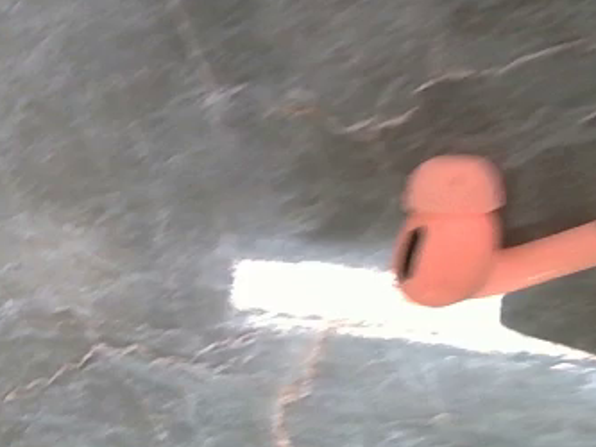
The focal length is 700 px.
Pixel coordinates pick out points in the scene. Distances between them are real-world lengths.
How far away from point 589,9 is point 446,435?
0.07 m

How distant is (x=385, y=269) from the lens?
11.7cm

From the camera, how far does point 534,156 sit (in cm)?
10.3

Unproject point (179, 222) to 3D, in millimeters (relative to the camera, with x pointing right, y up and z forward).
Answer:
(-22, 0, 128)

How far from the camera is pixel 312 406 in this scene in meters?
0.13

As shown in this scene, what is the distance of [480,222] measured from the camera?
0.10 metres

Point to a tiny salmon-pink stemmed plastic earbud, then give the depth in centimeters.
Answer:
(457, 242), 9.9 centimeters

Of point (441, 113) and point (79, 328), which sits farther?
point (79, 328)

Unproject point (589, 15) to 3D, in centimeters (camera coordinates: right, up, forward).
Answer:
(3.9, 2.8, 9.4)

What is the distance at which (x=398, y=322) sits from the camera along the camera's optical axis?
4.73 inches

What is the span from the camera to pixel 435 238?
0.326 feet

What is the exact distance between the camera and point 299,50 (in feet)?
0.36

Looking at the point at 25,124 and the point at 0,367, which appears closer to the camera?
the point at 25,124

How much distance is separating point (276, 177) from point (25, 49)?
0.05m

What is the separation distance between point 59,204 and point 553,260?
0.09 metres

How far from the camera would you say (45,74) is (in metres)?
0.13
